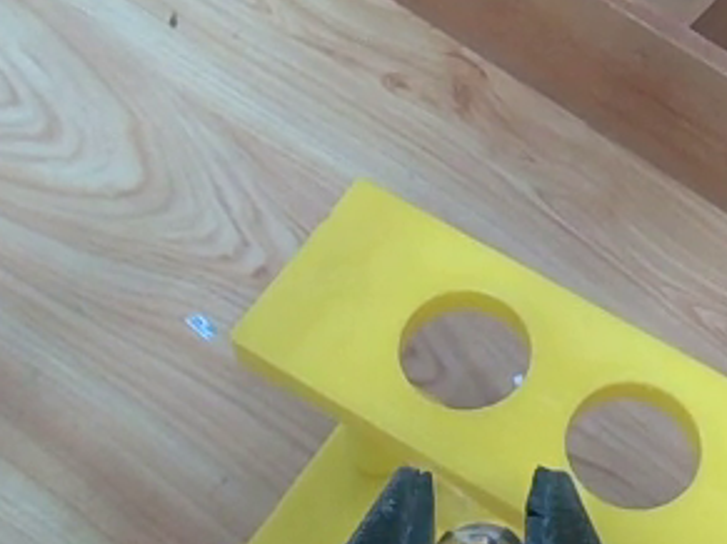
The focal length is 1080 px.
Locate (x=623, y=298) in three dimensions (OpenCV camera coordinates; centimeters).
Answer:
(7.0, 0.7, 28.2)

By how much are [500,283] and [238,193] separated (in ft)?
0.455

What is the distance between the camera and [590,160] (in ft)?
1.002

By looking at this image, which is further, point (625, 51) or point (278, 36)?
point (278, 36)

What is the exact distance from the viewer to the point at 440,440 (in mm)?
169

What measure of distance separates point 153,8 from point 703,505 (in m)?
0.246

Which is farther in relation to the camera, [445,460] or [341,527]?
[341,527]

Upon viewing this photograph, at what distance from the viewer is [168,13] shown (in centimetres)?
34.3

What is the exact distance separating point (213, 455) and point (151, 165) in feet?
0.294

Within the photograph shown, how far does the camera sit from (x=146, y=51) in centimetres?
33.6

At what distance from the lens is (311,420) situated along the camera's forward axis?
0.888 feet

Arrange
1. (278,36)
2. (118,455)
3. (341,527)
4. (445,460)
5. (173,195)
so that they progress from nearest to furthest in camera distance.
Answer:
(445,460), (341,527), (118,455), (173,195), (278,36)

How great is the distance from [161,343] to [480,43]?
0.128m

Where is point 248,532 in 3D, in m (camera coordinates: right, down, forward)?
(-0.026, 0.062, 0.257)

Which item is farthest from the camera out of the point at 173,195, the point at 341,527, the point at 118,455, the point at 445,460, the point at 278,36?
the point at 278,36

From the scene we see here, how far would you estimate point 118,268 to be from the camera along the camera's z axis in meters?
0.297

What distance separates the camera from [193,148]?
0.317 meters

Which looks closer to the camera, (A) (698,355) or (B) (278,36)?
(A) (698,355)

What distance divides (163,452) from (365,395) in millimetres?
109

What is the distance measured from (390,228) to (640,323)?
113 mm

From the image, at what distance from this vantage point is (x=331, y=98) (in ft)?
1.060

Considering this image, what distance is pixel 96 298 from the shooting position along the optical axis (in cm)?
29.3

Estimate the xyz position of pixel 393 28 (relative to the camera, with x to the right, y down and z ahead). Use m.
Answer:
(0.010, -0.073, 0.335)
